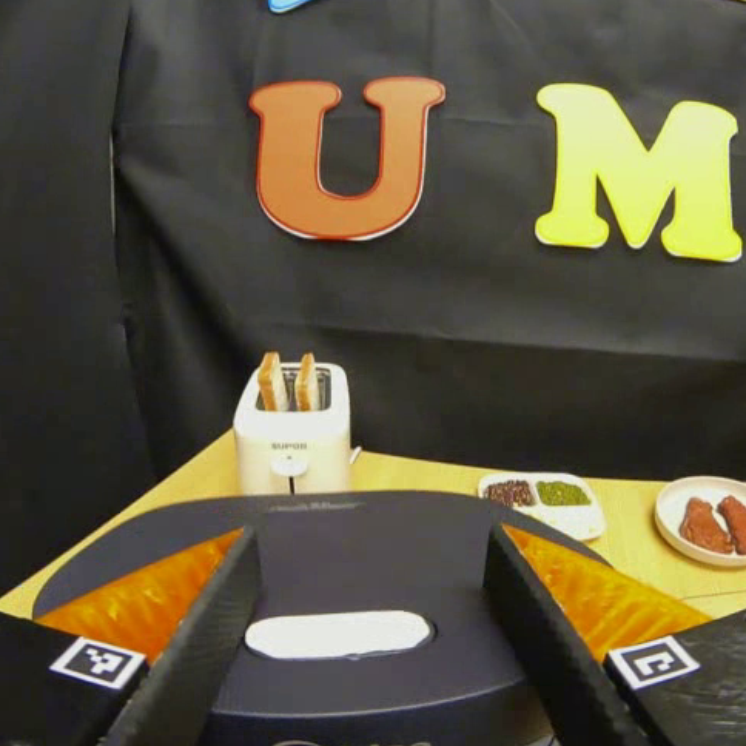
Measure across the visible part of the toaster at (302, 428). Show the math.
Physical size ≈ 11.5 cm
Opposite edges: (235, 433), (350, 426)
Size in pixels = √((350 − 235)² + (433 − 426)²) = 115 px
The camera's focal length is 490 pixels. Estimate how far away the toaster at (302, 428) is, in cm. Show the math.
Distance = focal length × physical size ÷ size in pixels = 490 × 11.5 ÷ 115 = 49.0 cm
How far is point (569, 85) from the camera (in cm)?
60.6
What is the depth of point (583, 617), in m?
0.088
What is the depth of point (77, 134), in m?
0.642
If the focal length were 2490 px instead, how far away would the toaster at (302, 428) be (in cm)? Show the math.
Distance = focal length × physical size ÷ size in pixels = 2490 × 11.5 ÷ 115 = 249.0 cm
